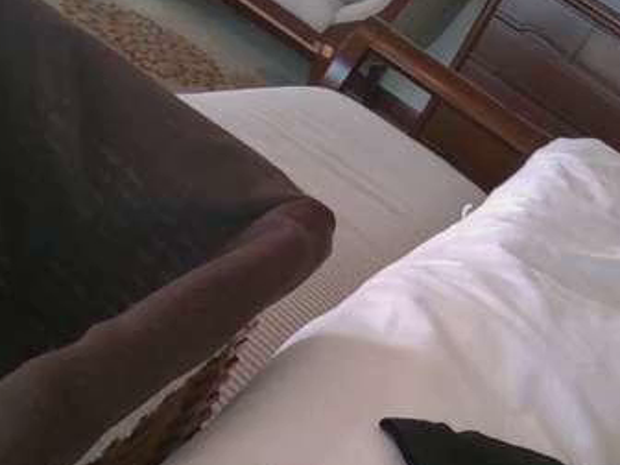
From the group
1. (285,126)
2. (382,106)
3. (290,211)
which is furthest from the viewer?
(382,106)

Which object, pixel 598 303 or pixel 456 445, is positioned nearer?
pixel 456 445

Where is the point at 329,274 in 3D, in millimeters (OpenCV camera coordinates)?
(22, 45, 784)

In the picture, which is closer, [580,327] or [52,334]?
[52,334]

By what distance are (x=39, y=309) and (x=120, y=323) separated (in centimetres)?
22.3

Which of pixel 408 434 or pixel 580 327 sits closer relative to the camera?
pixel 408 434

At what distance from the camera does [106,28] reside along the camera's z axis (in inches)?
93.97

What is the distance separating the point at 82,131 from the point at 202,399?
145mm

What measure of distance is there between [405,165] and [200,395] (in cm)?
97.0

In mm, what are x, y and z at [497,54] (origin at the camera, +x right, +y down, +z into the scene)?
(683, -643, 2680)

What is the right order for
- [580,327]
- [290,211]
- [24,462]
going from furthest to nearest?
[580,327], [290,211], [24,462]

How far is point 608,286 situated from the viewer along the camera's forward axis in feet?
2.051

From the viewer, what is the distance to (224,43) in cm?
286.1

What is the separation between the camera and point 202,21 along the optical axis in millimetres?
2970

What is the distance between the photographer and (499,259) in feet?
1.715

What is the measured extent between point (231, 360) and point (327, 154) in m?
0.762

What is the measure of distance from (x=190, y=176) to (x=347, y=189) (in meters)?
0.667

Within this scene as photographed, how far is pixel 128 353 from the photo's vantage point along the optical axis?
0.679 feet

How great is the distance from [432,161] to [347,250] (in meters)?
0.563

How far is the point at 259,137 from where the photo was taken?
1017 mm

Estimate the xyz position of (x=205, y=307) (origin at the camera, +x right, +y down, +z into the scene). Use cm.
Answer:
(-3.4, 2.5, 24.3)

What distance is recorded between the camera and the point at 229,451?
0.744 feet

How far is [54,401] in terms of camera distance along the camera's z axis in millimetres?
179
